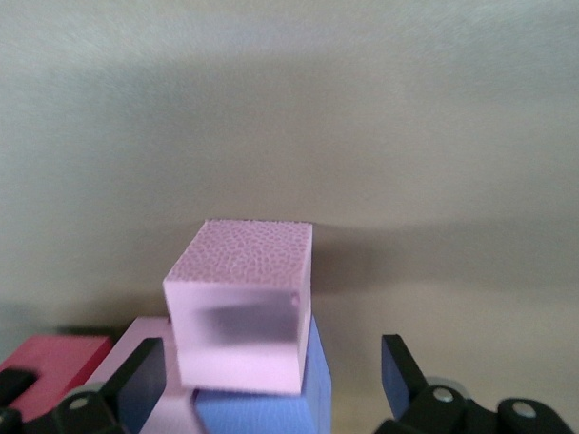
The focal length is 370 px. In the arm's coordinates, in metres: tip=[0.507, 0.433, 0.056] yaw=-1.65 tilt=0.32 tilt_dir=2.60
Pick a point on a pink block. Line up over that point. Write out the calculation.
Pink block: at (237, 288)
Spot straight below the gripper: (274, 338)
Error right in the picture ≈ -0.015 m
Error up in the picture ≈ 0.026 m
Picture right, in the arm's axes = (cos(yaw), sin(yaw)) = (cos(-1.65), sin(-1.65)) = (-0.079, -0.997)
Picture up, in the arm's axes = (-sin(yaw), cos(yaw)) = (0.997, -0.079)
Move = error right · picture right + error up · picture up = -0.015 · (-0.079, -0.997) + 0.026 · (0.997, -0.079) = (0.027, 0.013) m
New position = tip + move = (0.507, 0.433) + (0.027, 0.013) = (0.534, 0.446) m
Distance to move = √(0.027² + 0.013²) = 0.030 m
Lined up already (within 0.02 m)? 0.030 ≥ 0.02, so no
